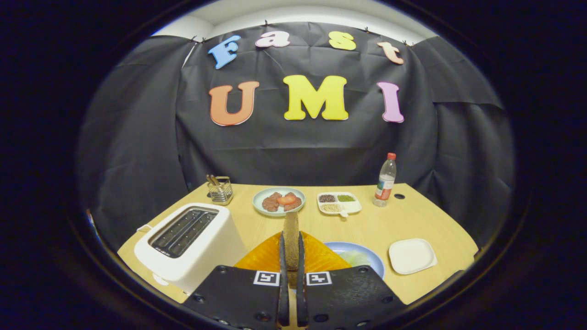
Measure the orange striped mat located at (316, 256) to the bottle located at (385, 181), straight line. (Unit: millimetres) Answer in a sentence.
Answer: The orange striped mat located at (316, 256) and the bottle located at (385, 181) are 499 millimetres apart.
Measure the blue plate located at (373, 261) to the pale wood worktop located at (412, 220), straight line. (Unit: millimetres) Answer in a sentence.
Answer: The blue plate located at (373, 261) and the pale wood worktop located at (412, 220) are 291 millimetres apart.
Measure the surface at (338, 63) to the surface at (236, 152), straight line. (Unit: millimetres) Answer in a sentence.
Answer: The surface at (338, 63) and the surface at (236, 152) are 865 millimetres apart.
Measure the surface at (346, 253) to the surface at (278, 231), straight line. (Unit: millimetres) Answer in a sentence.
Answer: The surface at (346, 253) and the surface at (278, 231) are 211 millimetres apart.
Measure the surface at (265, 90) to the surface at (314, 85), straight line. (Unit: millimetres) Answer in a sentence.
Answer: The surface at (265, 90) and the surface at (314, 85) are 278 millimetres apart.
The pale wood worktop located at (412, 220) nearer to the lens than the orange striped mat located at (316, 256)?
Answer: No.
